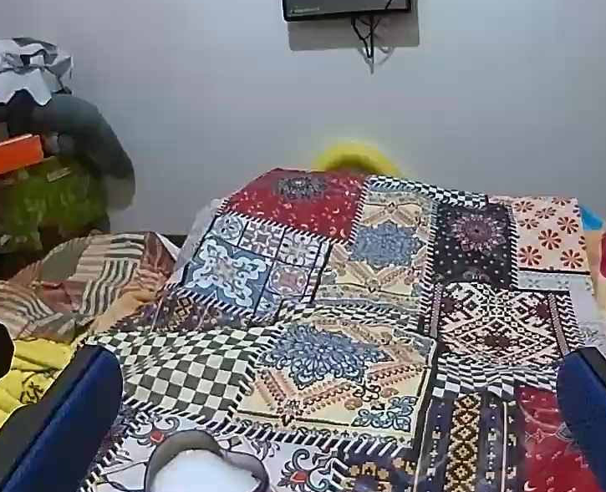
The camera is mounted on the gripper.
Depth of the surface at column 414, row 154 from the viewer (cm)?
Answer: 161.1
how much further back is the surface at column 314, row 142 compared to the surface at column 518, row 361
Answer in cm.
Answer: 109.3
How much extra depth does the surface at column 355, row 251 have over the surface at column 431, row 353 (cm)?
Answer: 28.2
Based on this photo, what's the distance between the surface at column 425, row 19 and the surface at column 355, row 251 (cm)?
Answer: 92.9
